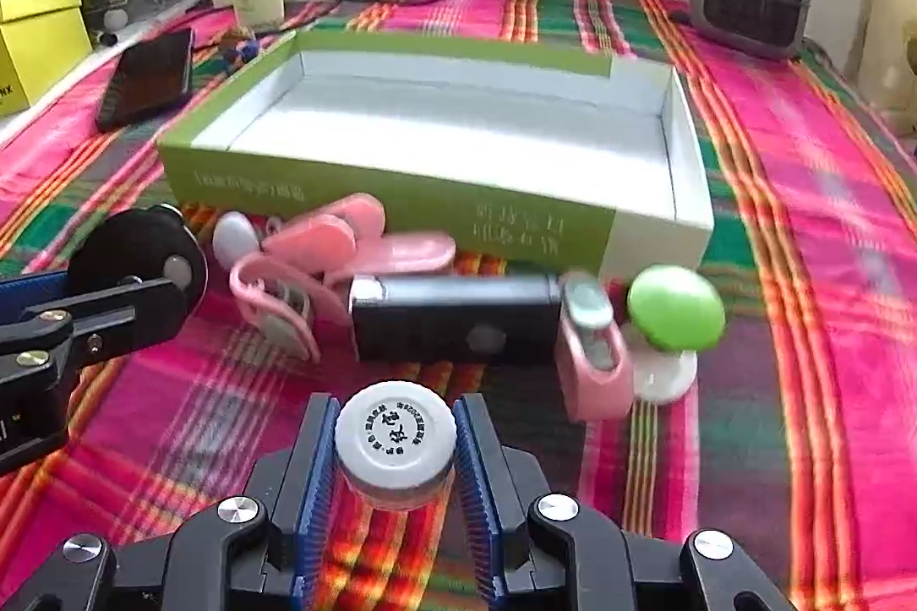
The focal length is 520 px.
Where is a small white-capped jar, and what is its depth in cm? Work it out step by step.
Location: (394, 444)
Edges: (395, 381), (395, 510)
Size in pixels = 510 - 381 = 129 px
Actual size ≈ 2.9 cm
Distance = focal length · actual size / size in pixels = 520 · 2.9 / 129 = 11.7 cm
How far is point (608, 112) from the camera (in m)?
0.276
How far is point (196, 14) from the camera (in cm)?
52.4
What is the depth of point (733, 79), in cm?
31.9
